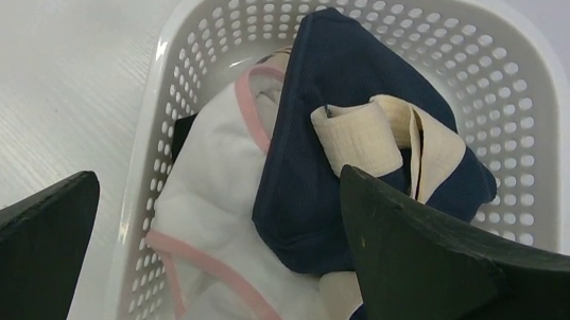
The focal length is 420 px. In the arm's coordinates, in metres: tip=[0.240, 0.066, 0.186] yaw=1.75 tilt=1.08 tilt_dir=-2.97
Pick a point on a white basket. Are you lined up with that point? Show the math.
White basket: pixel (483, 55)
Going straight down, the gripper lands at: (222, 189)
Error right in the picture ≈ 0.168 m
Error up in the picture ≈ 0.086 m
Picture right, in the arm's axes = (cos(yaw), sin(yaw)) = (cos(1.75), sin(1.75)) = (-0.178, 0.984)
Picture up, in the arm's axes = (-sin(yaw), cos(yaw)) = (-0.984, -0.178)
Move = error right × picture right + error up × picture up = 0.168 × (-0.178, 0.984) + 0.086 × (-0.984, -0.178) = (-0.115, 0.150) m
Goal = tip + move = (0.240, 0.066) + (-0.115, 0.150) = (0.125, 0.216) m
Length of the move = √((-0.115)² + 0.150²) = 0.189 m
Lined up (within 0.02 m)? 0.189 ≥ 0.02, so no
